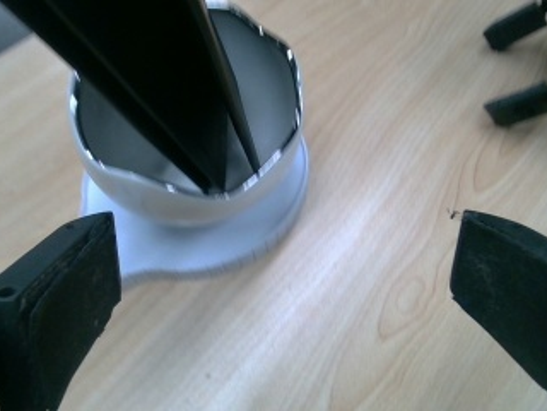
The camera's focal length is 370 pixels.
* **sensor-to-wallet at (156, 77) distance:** 14.6 cm
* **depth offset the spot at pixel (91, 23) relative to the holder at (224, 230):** -13.8 cm
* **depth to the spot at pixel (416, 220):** 25.6 cm
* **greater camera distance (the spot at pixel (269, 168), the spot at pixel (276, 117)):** the spot at pixel (276, 117)
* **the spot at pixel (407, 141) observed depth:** 29.3 cm
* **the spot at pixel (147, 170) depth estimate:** 25.5 cm
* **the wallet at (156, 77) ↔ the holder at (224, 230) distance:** 12.0 cm
